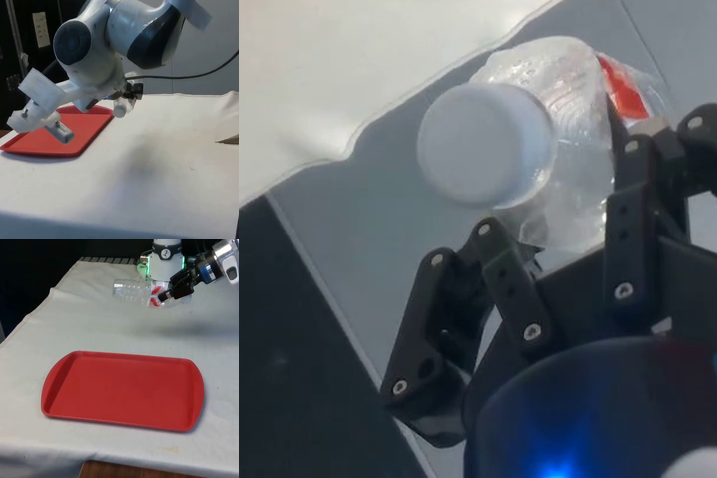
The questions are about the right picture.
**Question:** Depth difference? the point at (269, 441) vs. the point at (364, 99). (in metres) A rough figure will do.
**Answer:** approximately 0.5 m

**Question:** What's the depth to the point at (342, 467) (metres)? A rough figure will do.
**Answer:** approximately 1.3 m

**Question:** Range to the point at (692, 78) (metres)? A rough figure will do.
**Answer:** approximately 1.2 m

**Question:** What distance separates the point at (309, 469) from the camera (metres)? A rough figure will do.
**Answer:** approximately 1.2 m

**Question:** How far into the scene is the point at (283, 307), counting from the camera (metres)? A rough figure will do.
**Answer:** approximately 1.3 m

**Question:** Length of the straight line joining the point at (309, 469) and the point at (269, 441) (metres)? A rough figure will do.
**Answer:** approximately 0.1 m

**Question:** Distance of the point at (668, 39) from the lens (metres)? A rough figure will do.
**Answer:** approximately 1.2 m

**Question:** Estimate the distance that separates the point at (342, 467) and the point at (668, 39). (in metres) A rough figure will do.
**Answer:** approximately 0.9 m

